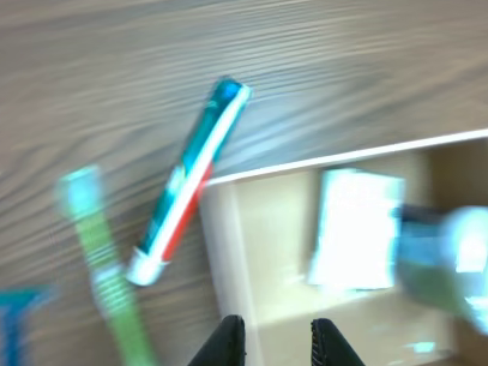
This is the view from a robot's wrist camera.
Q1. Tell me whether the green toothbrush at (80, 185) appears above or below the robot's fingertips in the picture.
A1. above

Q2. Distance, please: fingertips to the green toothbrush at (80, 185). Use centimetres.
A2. 23.8 cm

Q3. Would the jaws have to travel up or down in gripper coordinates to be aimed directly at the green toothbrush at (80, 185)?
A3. down

